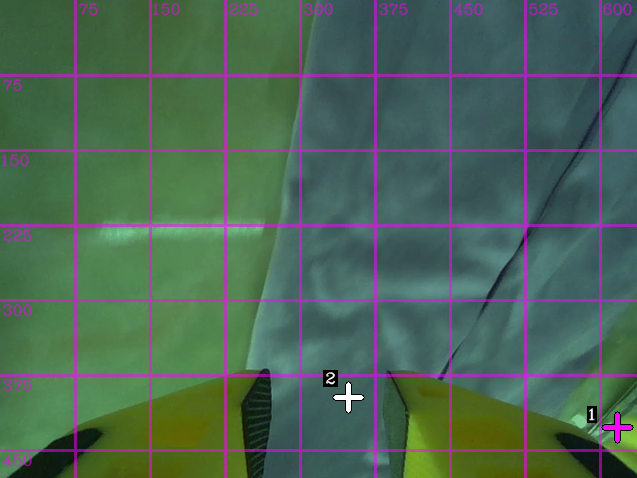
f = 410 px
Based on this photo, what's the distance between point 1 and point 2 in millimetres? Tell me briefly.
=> It's about 179 millimeters.
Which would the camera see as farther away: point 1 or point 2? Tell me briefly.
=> Point 1, by depth.
